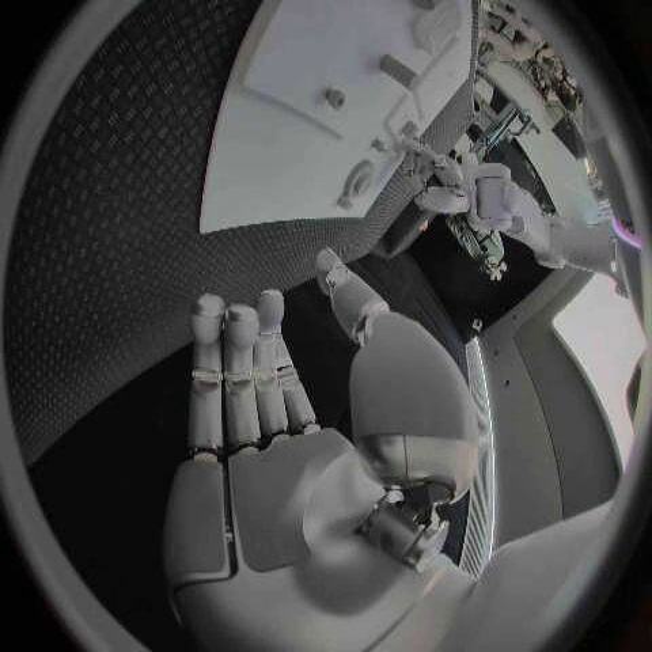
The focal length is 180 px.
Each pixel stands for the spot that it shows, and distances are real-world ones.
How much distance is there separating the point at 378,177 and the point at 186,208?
0.338 m

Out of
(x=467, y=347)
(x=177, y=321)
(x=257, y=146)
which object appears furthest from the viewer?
(x=467, y=347)

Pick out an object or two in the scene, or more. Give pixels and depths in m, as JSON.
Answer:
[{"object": "board", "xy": [291, 121], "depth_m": 0.123}]

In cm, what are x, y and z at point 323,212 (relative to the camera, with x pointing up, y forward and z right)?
(15.4, 28.8, 0.5)

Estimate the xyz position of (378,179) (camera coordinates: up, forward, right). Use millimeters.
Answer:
(238, 318, 117)

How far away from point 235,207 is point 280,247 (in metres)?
0.126

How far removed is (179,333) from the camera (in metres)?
0.225

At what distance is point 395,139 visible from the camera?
0.234 meters

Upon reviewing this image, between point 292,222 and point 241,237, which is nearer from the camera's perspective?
point 241,237

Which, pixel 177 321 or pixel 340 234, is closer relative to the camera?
pixel 177 321

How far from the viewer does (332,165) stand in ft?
0.677

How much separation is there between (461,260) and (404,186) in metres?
2.287

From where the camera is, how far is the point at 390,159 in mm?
282

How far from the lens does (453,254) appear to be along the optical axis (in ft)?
6.605

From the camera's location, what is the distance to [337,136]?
0.555 ft

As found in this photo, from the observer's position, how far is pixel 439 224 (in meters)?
1.896

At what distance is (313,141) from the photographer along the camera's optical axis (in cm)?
15.7

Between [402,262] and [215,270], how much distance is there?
2.319m
